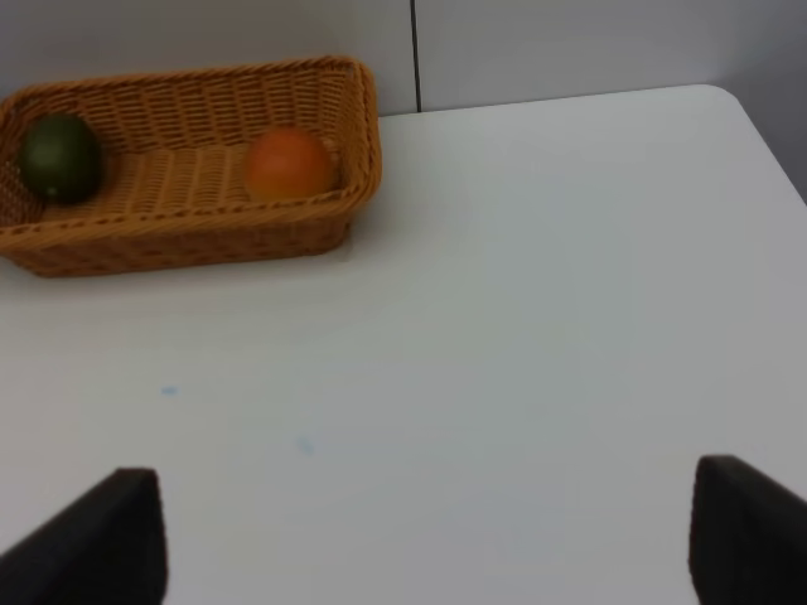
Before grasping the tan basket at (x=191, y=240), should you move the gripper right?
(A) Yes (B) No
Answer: (B) No
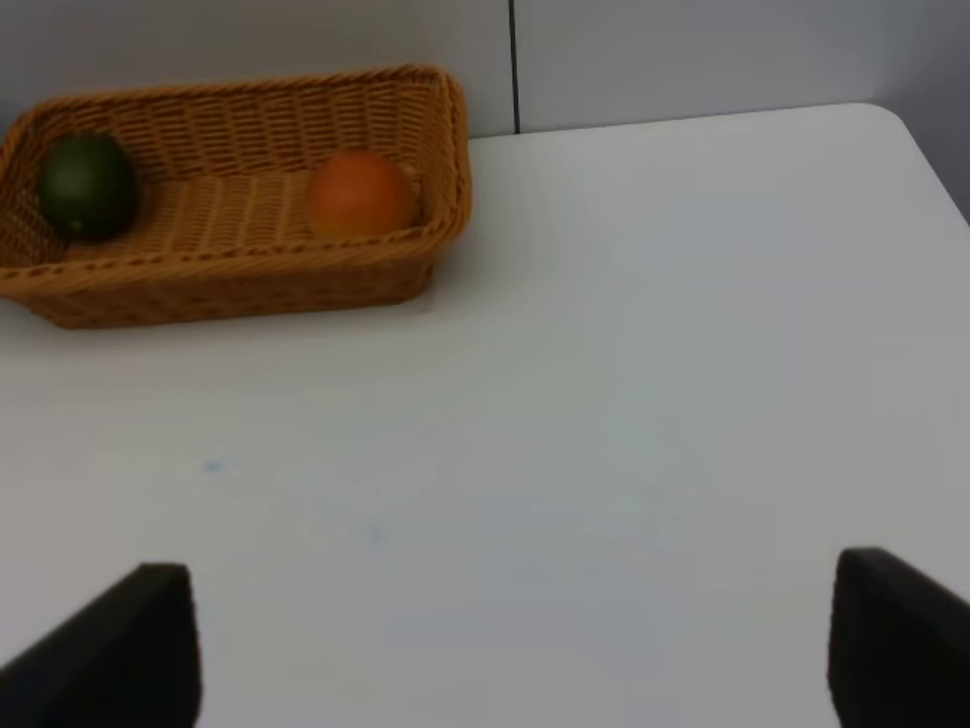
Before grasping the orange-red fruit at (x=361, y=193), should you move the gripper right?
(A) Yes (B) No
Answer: (B) No
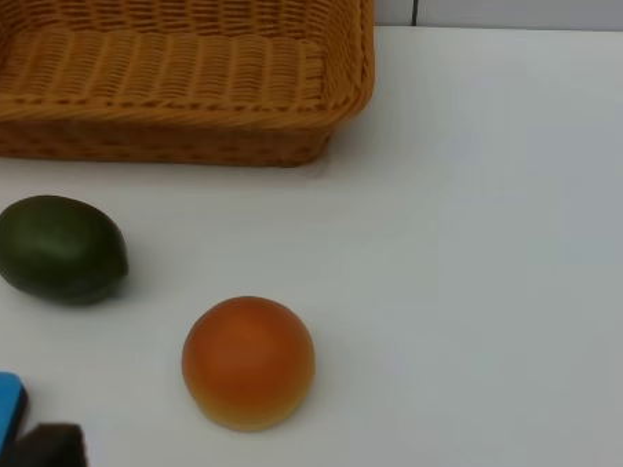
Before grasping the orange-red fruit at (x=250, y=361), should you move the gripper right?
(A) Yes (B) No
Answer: (B) No
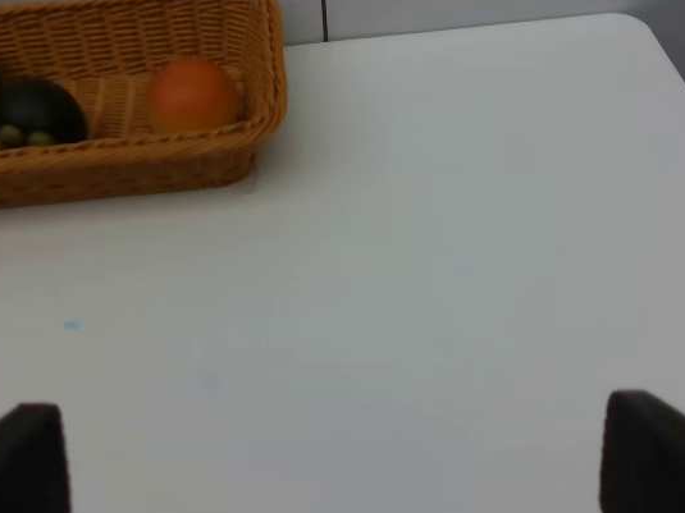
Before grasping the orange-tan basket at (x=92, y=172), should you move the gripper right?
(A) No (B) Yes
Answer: (A) No
